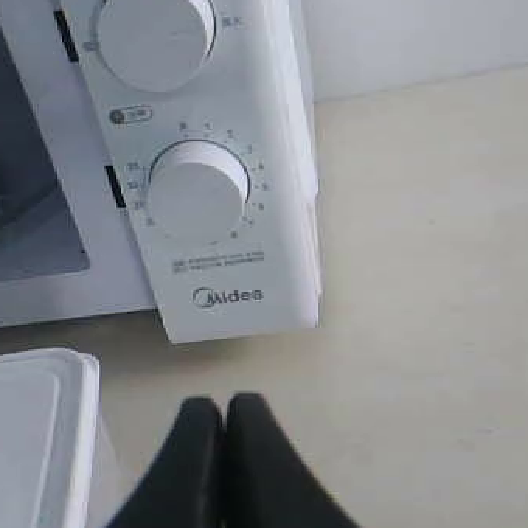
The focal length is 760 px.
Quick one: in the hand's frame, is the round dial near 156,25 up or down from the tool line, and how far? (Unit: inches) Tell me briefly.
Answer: Just 1.9 inches up.
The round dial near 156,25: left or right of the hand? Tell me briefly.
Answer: left
